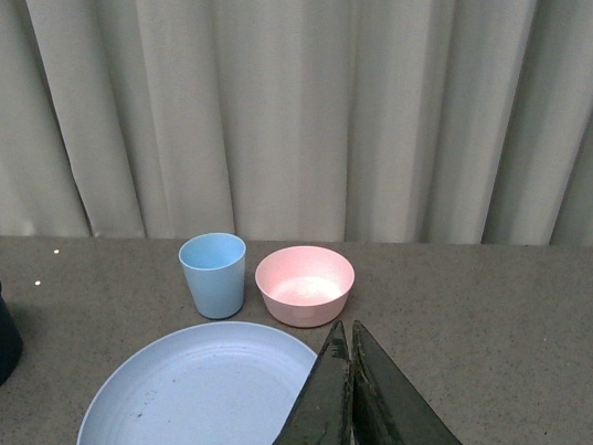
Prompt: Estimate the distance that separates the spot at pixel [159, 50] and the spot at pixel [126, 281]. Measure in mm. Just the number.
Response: 304

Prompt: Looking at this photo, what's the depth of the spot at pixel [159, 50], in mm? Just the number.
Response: 537

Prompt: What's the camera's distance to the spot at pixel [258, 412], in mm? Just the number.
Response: 401

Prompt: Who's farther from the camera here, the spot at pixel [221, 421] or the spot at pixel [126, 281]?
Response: spot at pixel [126, 281]

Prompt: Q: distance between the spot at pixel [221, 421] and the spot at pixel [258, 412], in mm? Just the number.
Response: 35

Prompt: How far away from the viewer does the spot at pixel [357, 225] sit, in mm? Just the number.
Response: 696

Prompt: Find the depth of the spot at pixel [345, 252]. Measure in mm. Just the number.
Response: 654

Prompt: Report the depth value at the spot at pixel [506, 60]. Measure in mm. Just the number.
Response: 543

